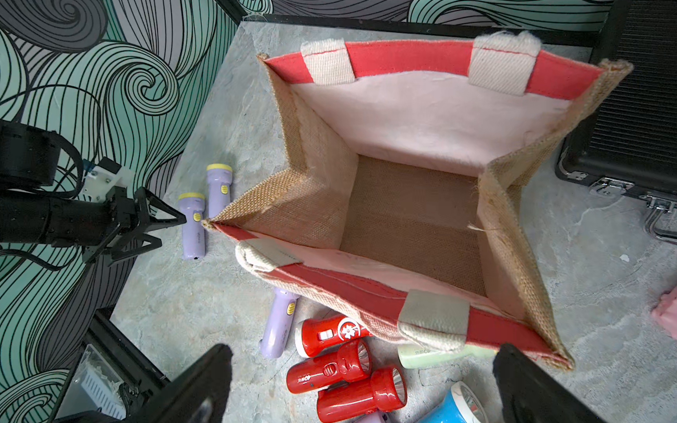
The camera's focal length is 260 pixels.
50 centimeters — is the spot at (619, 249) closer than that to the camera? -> yes
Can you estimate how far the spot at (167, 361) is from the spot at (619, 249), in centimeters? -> approx. 71.5 centimeters
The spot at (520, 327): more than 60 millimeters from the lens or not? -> yes
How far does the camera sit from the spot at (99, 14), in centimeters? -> approx. 49.9 centimeters
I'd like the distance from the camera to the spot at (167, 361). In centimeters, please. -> approx. 51.5 centimeters
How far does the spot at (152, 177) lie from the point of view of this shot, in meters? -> approx. 0.652 meters
